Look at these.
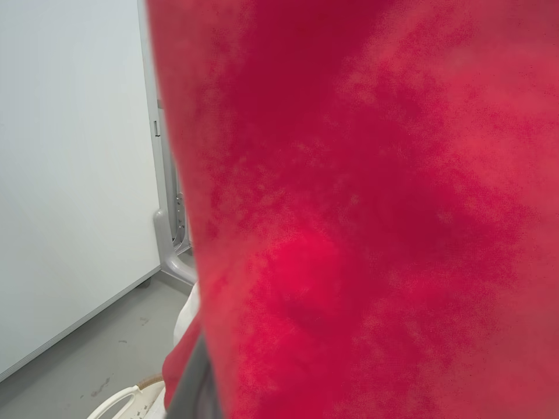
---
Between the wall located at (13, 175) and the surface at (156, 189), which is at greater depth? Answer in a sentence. Of the wall located at (13, 175) and the surface at (156, 189), the more remote from the camera is the surface at (156, 189).
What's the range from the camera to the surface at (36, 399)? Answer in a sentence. The picture puts the surface at (36, 399) at a depth of 50.5 cm.
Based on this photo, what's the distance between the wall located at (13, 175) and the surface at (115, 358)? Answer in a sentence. The distance of the wall located at (13, 175) from the surface at (115, 358) is about 43.9 cm.
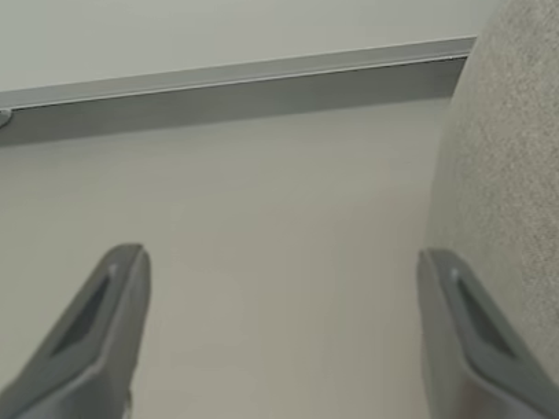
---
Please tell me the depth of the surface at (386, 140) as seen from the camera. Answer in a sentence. The picture puts the surface at (386, 140) at a depth of 61.8 cm.
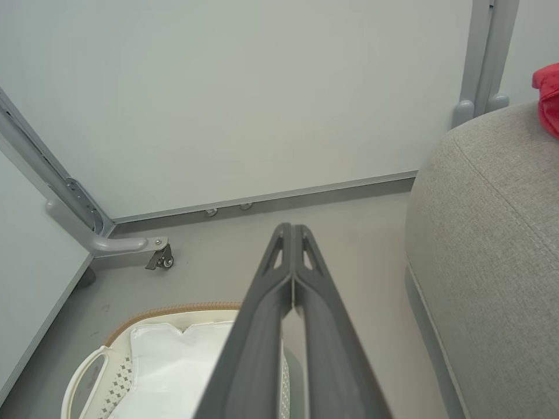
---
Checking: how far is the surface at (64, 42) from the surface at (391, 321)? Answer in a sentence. The distance from the surface at (64, 42) to the surface at (391, 321) is 80.9 cm.
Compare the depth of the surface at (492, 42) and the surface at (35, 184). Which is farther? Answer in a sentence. Between the surface at (492, 42) and the surface at (35, 184), the object deeper in the scene is the surface at (35, 184).
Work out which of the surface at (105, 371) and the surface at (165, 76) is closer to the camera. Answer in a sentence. Of the surface at (105, 371) and the surface at (165, 76), the camera is closer to the surface at (105, 371).
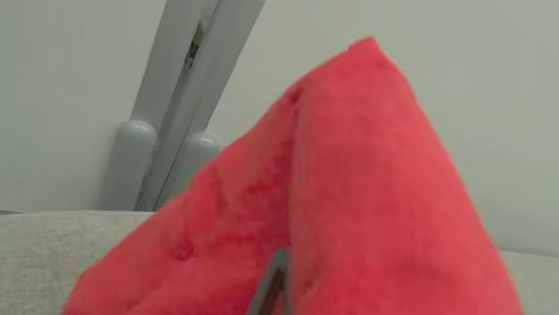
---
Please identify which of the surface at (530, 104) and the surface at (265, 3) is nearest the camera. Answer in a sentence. Of the two, the surface at (530, 104) and the surface at (265, 3), the one nearest the camera is the surface at (265, 3).
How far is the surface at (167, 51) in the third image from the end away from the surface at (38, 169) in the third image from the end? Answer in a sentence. Measured point to point, the surface at (167, 51) in the third image from the end and the surface at (38, 169) in the third image from the end are 17.7 cm apart.
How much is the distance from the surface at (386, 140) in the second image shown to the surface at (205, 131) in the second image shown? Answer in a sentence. Between the surface at (386, 140) in the second image shown and the surface at (205, 131) in the second image shown, the distance is 17.3 cm.
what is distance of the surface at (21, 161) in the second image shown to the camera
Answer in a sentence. The surface at (21, 161) in the second image shown sits 64.8 cm from the camera.
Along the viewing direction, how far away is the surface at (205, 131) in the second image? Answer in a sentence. The estimated depth of the surface at (205, 131) in the second image from the camera is 65.0 cm.
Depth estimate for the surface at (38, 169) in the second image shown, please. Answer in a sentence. The distance from the camera to the surface at (38, 169) in the second image shown is 63.8 cm.
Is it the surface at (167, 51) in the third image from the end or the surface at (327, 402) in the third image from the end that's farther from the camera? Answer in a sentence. Of the surface at (167, 51) in the third image from the end and the surface at (327, 402) in the third image from the end, the one farther from the camera is the surface at (167, 51) in the third image from the end.
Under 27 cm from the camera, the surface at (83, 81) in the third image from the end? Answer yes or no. No.
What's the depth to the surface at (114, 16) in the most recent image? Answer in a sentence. The depth of the surface at (114, 16) in the most recent image is 42.4 cm.
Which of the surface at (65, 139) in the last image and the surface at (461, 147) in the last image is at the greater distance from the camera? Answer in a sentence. Between the surface at (65, 139) in the last image and the surface at (461, 147) in the last image, the one lying at greater depth is the surface at (461, 147) in the last image.
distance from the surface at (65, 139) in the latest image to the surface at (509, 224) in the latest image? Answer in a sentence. distance from the surface at (65, 139) in the latest image to the surface at (509, 224) in the latest image is roughly 68.5 cm
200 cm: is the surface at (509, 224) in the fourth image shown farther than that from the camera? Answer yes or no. No.
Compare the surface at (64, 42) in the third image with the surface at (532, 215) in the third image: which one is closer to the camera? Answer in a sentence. Of the surface at (64, 42) in the third image and the surface at (532, 215) in the third image, the one in front from the camera's view is the surface at (532, 215) in the third image.
